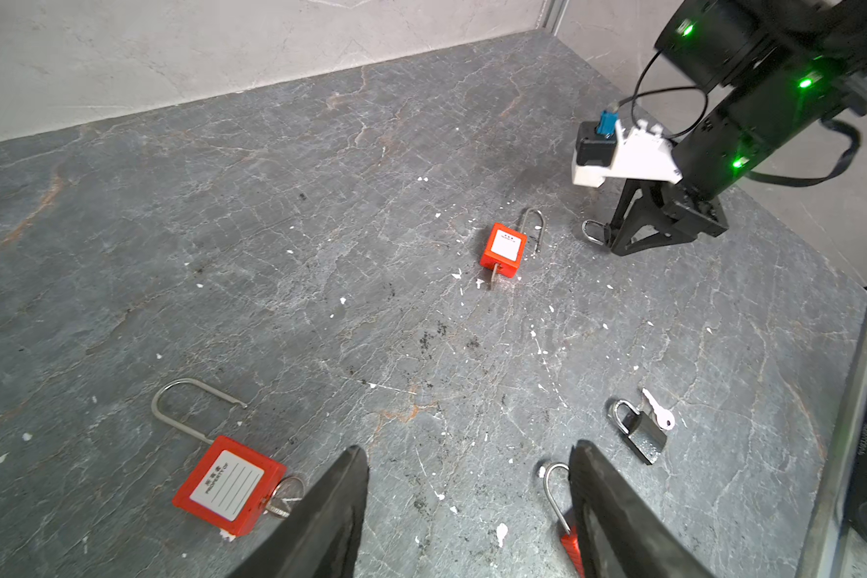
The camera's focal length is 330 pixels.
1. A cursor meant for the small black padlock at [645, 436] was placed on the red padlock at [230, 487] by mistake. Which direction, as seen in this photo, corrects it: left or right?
right
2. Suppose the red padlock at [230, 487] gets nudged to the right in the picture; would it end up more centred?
yes
